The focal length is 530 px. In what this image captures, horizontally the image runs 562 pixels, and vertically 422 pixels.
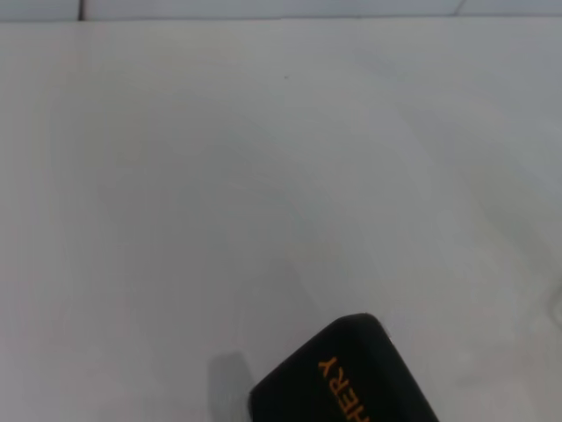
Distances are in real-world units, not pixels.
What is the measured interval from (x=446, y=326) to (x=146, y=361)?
18.5 cm

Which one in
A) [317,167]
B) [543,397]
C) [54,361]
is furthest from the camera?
[317,167]

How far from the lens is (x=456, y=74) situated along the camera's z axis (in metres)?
0.50

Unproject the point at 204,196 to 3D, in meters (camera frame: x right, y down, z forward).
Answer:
(-0.047, -0.011, 0.356)

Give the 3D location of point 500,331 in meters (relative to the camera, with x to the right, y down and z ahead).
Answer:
(0.146, 0.076, 0.350)

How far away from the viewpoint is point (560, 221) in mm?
428

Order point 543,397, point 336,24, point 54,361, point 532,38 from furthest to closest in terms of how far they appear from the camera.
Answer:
point 532,38
point 336,24
point 543,397
point 54,361

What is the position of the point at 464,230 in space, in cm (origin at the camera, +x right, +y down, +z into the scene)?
(13.9, 1.3, 39.4)

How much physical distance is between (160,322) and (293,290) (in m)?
0.08

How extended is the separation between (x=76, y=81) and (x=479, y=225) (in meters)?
0.31

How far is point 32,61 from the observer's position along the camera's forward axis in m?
0.39

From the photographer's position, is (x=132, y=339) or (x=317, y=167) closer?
(x=132, y=339)

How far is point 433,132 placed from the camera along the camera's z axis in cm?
45.1

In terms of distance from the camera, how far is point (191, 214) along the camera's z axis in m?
0.35

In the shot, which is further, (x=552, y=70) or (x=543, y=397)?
(x=552, y=70)

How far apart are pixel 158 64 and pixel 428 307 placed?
0.27m

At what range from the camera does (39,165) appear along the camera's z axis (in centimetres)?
34.0

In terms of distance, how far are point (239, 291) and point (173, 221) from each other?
6.3 centimetres

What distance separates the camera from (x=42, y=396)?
265 millimetres

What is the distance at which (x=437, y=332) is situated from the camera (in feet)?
1.10

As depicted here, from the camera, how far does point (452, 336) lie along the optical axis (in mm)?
338

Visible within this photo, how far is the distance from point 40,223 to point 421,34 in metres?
0.39
